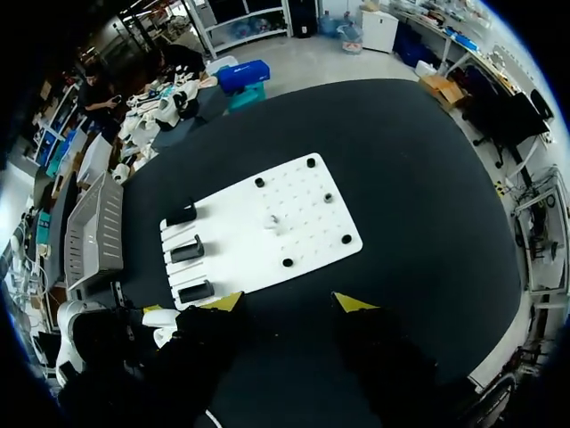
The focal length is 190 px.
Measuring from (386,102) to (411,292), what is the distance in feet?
1.20

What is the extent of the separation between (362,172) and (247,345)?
0.31 metres

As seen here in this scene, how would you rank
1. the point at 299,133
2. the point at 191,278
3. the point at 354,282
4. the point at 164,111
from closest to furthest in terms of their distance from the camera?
the point at 354,282
the point at 191,278
the point at 299,133
the point at 164,111

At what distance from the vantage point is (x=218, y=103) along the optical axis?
614 mm

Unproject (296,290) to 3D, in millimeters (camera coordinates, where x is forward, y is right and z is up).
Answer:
(237, 10, -88)

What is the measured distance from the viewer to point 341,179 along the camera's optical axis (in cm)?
26.6

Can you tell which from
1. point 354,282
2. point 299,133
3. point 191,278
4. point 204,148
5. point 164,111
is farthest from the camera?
point 164,111

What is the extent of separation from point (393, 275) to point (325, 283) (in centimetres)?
9.6

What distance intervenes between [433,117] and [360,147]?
236 millimetres

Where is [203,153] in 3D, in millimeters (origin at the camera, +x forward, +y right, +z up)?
(317, -164, 135)

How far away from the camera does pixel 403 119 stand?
28.2 centimetres

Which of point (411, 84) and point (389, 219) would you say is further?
point (411, 84)

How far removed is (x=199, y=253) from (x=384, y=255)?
25.6cm

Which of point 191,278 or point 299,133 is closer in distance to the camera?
point 191,278

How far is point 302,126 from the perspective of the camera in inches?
11.81

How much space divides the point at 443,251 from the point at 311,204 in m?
0.23

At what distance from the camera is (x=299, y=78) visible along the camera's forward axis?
1.40 meters

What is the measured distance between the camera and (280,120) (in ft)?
1.02

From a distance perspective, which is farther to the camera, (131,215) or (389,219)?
(131,215)

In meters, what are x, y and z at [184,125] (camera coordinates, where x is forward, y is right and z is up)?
(0.538, -0.378, 0.358)

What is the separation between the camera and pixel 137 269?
28.0 centimetres

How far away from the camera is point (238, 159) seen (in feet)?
0.98

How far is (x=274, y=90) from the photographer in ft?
4.50
